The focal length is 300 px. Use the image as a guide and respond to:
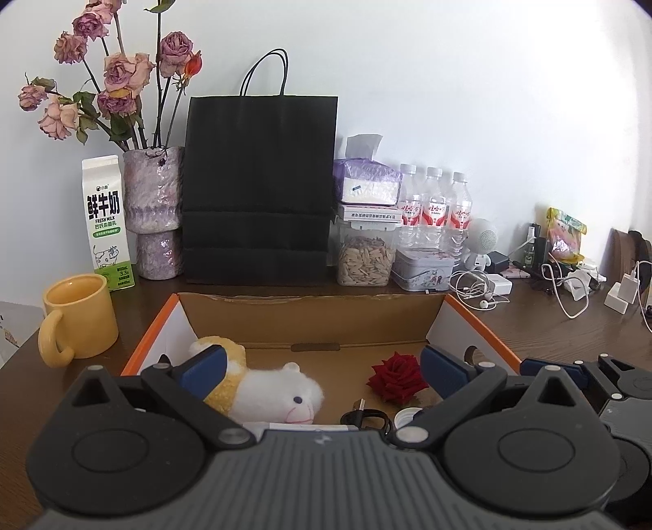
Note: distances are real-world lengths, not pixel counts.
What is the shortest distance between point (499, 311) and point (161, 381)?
0.54 m

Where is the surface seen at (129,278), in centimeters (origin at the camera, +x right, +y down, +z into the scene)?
(-34.8, 1.0, 46.5)

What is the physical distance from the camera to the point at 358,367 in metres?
0.33

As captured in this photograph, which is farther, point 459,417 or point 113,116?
point 113,116

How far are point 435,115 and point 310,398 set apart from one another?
60.7 cm

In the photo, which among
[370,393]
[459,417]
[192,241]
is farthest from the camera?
[192,241]

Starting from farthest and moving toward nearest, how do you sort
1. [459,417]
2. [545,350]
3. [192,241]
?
[192,241]
[545,350]
[459,417]

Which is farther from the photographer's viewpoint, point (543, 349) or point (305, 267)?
point (305, 267)

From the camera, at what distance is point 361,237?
52.1 cm

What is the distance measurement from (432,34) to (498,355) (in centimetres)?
65.7

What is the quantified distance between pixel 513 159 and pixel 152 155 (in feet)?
2.58

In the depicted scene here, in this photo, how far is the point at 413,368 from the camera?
0.909ft

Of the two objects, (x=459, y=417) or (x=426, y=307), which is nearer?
(x=459, y=417)

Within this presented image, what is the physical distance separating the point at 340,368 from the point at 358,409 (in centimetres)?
7.7

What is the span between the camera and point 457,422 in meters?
0.06

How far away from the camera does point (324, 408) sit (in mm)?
269

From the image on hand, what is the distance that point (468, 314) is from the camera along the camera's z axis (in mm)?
313

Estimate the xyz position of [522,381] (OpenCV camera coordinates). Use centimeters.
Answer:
(6.5, 3.6, 7.9)

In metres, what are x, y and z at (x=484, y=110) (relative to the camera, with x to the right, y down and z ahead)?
(0.374, -0.378, 0.566)

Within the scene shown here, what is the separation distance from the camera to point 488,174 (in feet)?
2.04

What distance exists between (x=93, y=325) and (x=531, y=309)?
0.71m

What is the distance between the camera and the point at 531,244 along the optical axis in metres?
0.66

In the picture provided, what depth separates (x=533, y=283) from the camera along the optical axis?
61.9 cm
